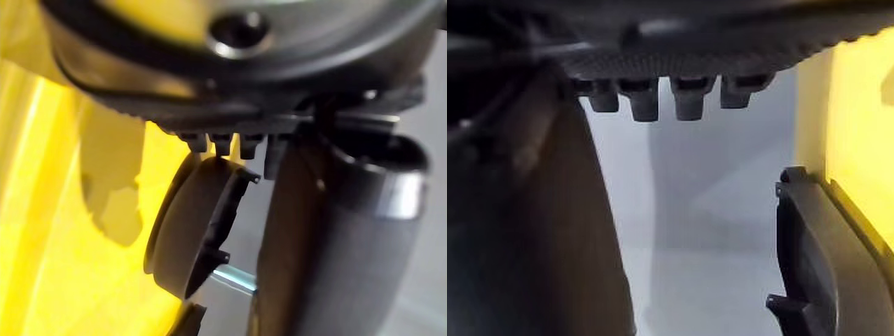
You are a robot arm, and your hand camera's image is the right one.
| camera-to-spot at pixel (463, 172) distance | 1.7 inches |
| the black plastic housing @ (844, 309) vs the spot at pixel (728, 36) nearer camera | the spot at pixel (728, 36) |
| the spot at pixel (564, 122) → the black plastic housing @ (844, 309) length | 8.7 inches |
